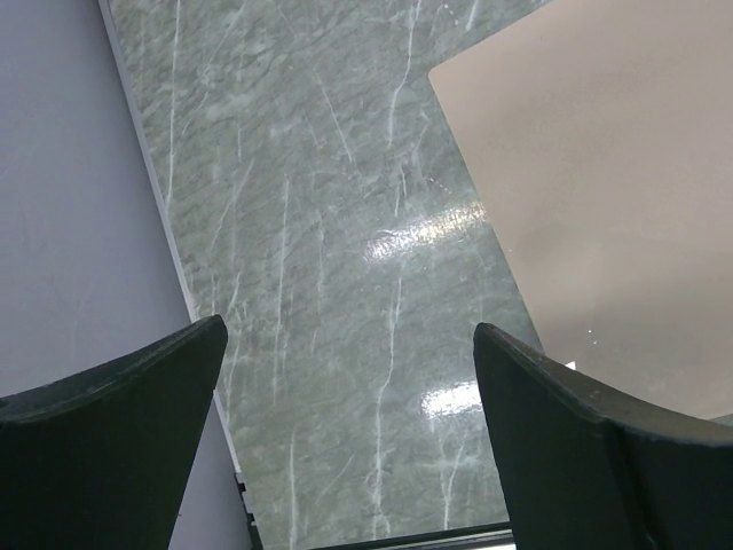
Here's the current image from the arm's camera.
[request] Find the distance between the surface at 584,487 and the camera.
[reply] Roughly 7.4 cm from the viewpoint.
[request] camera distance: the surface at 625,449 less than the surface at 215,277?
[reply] yes
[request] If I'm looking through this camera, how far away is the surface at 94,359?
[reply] Roughly 35.6 cm.
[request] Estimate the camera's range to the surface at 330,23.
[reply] About 37.3 cm.
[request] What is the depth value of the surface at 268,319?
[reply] 39.9 cm, roughly.
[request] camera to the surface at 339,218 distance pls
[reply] The camera is 37.5 cm from the surface at 339,218.
